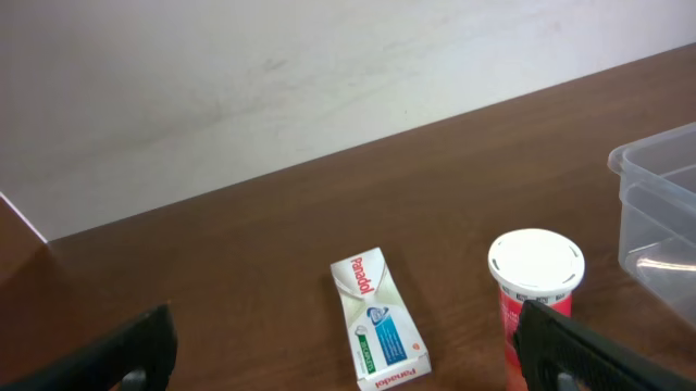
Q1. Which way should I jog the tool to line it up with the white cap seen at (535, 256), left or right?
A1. right

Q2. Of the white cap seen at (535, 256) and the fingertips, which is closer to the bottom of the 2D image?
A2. the fingertips

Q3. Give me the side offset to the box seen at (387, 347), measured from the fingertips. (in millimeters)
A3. right by 28 millimeters

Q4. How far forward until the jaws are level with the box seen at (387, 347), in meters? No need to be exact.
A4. 0.11 meters

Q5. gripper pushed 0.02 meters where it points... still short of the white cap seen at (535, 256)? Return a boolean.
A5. true

